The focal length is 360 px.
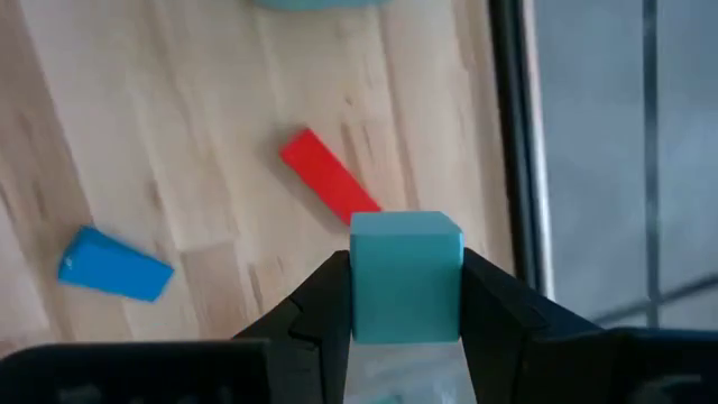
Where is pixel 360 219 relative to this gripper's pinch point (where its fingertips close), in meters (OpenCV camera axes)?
(-0.012, -0.013, 0.002)

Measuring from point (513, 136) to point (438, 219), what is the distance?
0.24 metres

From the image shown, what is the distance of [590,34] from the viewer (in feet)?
4.45

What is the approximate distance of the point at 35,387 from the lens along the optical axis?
0.04 metres

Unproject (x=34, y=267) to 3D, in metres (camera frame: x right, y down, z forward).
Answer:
(-0.219, 0.043, 0.237)

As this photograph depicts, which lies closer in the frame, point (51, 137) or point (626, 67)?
point (51, 137)

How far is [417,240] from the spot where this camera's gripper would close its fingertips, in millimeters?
19

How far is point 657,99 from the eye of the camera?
4.907 ft

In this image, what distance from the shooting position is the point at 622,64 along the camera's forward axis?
141.8cm

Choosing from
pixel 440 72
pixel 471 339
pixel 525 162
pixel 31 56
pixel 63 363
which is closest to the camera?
pixel 63 363

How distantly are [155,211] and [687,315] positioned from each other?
2.33 metres

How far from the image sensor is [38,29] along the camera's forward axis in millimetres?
219

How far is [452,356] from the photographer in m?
0.34

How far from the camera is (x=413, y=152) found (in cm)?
30.0

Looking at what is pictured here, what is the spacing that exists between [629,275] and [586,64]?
93.9 cm

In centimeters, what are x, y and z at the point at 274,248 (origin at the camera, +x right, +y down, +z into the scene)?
(-7.1, 3.5, 28.0)

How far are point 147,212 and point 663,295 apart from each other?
214.3cm

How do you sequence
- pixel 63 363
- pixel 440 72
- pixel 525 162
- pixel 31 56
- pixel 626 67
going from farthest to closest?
pixel 626 67, pixel 525 162, pixel 440 72, pixel 31 56, pixel 63 363

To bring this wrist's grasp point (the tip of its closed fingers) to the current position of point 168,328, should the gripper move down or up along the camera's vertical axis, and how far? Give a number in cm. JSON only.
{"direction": "down", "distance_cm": 7.4}

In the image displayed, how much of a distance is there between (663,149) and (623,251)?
47.0 centimetres

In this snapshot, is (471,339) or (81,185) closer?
(471,339)

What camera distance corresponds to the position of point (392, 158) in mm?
296

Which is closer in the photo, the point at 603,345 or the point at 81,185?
the point at 603,345

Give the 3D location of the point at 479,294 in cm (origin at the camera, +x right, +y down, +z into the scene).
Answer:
(2.5, 2.0, 8.0)

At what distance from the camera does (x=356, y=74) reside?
277 millimetres

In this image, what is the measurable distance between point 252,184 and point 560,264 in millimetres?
1513

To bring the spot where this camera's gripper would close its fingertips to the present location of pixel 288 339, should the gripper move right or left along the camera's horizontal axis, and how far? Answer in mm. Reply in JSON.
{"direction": "left", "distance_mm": 23}
